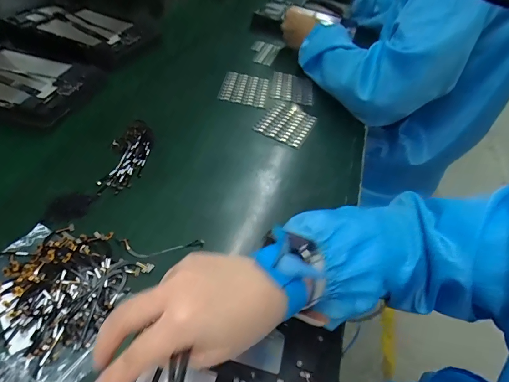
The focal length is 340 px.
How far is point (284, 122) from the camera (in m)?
0.56
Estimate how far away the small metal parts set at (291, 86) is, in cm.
64.0
